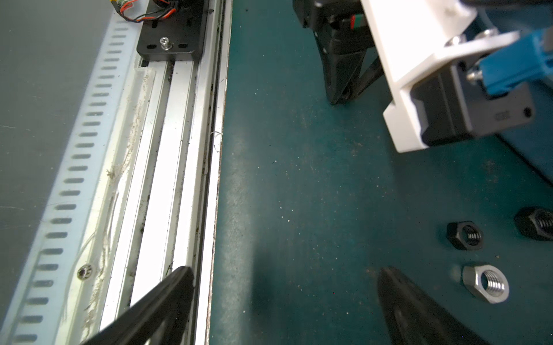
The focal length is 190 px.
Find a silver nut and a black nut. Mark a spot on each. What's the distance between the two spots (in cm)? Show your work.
Silver nut: pixel (486, 283), depth ~ 15.9 cm
Black nut: pixel (465, 234), depth ~ 16.9 cm
Gap across the image ~ 3.5 cm
Depth gap = 16.9 - 15.9 = 1.0 cm
Distance = sqrt(gap across the image**2 + depth gap**2) = sqrt(3.5**2 + 1.0**2) = 3.6 cm
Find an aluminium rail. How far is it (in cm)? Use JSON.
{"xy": [179, 149], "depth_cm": 19.1}
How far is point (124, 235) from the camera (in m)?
0.16
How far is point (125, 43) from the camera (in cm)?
23.6
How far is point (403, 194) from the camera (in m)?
0.18
